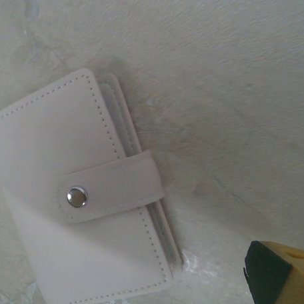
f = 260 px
the holder at [50, 147] L-R distance from jaws:
left: 1.2in
EE vertical move in image to aim at the holder at [50, 147]:
up
the holder at [50, 147] z-depth:
4.9in
